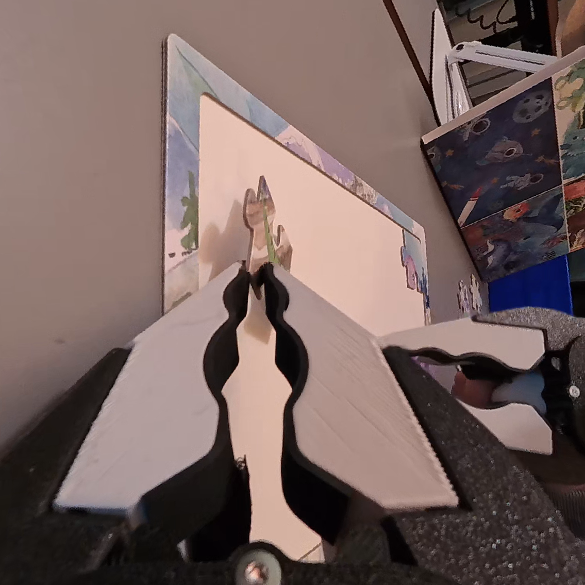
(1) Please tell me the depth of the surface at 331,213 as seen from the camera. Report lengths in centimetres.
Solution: approx. 23.8 cm
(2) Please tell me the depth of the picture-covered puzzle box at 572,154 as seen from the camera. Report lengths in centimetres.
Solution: approx. 44.9 cm
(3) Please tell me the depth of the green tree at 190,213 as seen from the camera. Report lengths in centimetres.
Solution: approx. 14.4 cm
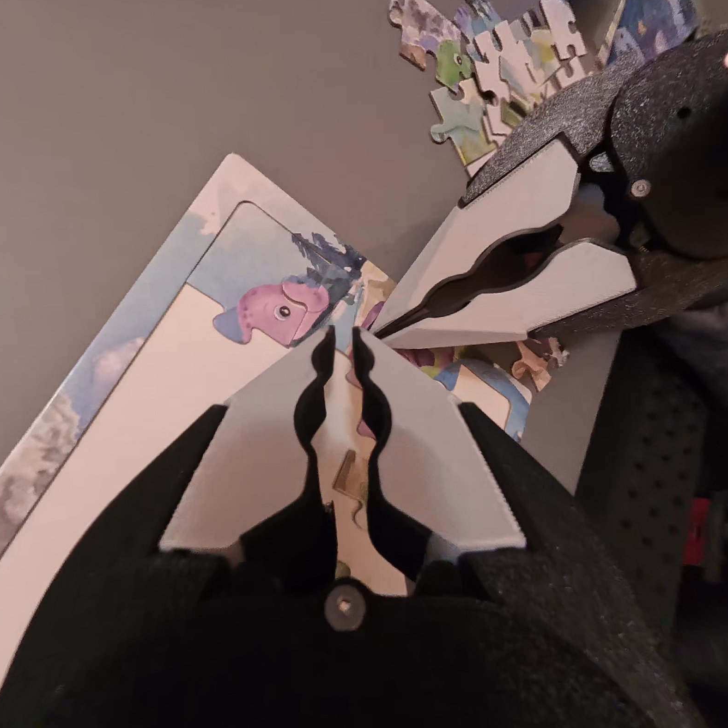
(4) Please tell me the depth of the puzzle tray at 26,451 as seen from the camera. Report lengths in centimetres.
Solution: approx. 10.8 cm
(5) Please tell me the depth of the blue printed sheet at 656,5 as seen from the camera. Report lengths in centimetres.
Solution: approx. 42.6 cm
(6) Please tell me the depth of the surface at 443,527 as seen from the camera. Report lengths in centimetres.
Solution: approx. 6.7 cm
